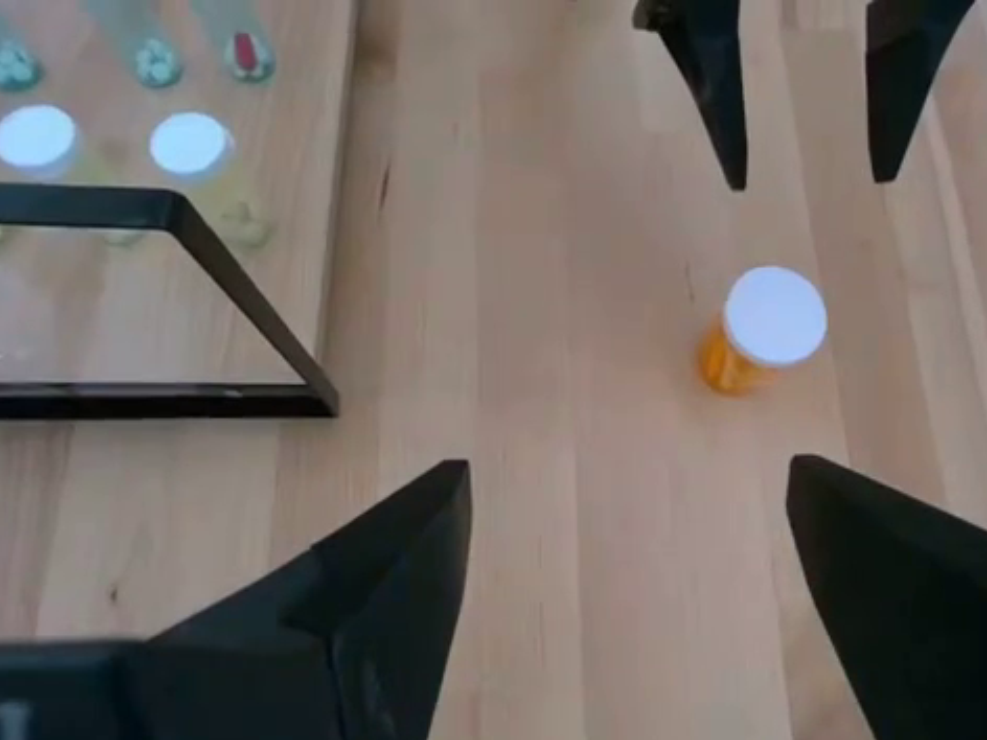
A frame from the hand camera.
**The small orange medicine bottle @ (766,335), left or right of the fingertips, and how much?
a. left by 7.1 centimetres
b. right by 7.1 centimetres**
b. right by 7.1 centimetres

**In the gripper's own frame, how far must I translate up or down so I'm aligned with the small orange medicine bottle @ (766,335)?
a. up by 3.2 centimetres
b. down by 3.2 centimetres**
b. down by 3.2 centimetres

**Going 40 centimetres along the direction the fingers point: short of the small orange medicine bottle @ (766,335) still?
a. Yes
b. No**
b. No

